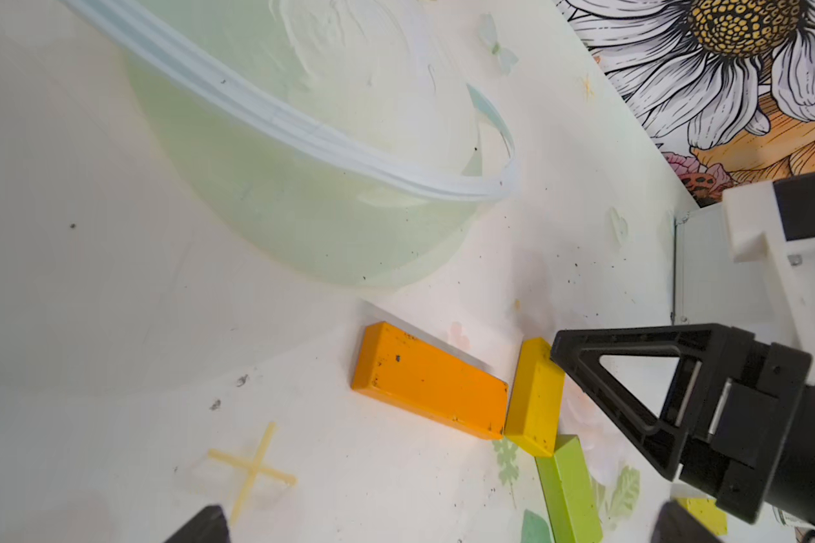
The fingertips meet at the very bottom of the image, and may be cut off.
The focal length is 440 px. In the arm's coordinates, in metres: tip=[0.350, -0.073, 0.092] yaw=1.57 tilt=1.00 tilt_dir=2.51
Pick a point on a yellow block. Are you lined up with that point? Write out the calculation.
Yellow block: at (535, 407)
Spot straight below the gripper: (281, 486)
Offset right in the image ≈ 0.138 m
Offset up in the image ≈ 0.028 m
Image right, in the arm's axes = (cos(yaw), sin(yaw)) = (cos(1.57), sin(1.57)) = (0.001, 1.000)
Image up, in the arm's axes = (-sin(yaw), cos(yaw)) = (-1.000, 0.001)
Move = offset right × image right + offset up × image up = 0.138 × (0.001, 1.000) + 0.028 × (-1.000, 0.001) = (-0.028, 0.138) m
Target = tip + move = (0.350, -0.073) + (-0.028, 0.138) = (0.322, 0.065) m
Distance to move = √((-0.028)² + 0.138²) = 0.141 m
Lined up (within 0.02 m)? 0.141 ≥ 0.02, so no
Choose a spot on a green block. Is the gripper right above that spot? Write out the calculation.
Green block: at (560, 469)
Spot straight below the gripper: (281, 486)
Offset right in the image ≈ 0.161 m
Offset up in the image ≈ -0.005 m (measured parallel to the ground, though from here the point appears above the landing spot)
Image right, in the arm's axes = (cos(yaw), sin(yaw)) = (cos(1.57), sin(1.57)) = (0.001, 1.000)
Image up, in the arm's axes = (-sin(yaw), cos(yaw)) = (-1.000, 0.001)
Move = offset right × image right + offset up × image up = 0.161 × (0.001, 1.000) + (-0.005) × (-1.000, 0.001) = (0.005, 0.161) m
Target = tip + move = (0.350, -0.073) + (0.005, 0.161) = (0.355, 0.088) m
Distance to move = √(0.005² + 0.161²) = 0.161 m
Lined up (within 0.02 m)? 0.161 ≥ 0.02, so no
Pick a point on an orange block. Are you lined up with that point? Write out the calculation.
Orange block: at (410, 374)
Spot straight below the gripper: (281, 486)
Offset right in the image ≈ 0.049 m
Offset up in the image ≈ 0.040 m
Image right, in the arm's axes = (cos(yaw), sin(yaw)) = (cos(1.57), sin(1.57)) = (0.001, 1.000)
Image up, in the arm's axes = (-sin(yaw), cos(yaw)) = (-1.000, 0.001)
Move = offset right × image right + offset up × image up = 0.049 × (0.001, 1.000) + 0.040 × (-1.000, 0.001) = (-0.040, 0.049) m
Target = tip + move = (0.350, -0.073) + (-0.040, 0.049) = (0.310, -0.024) m
Distance to move = √((-0.040)² + 0.049²) = 0.063 m
Lined up (within 0.02 m)? 0.063 ≥ 0.02, so no
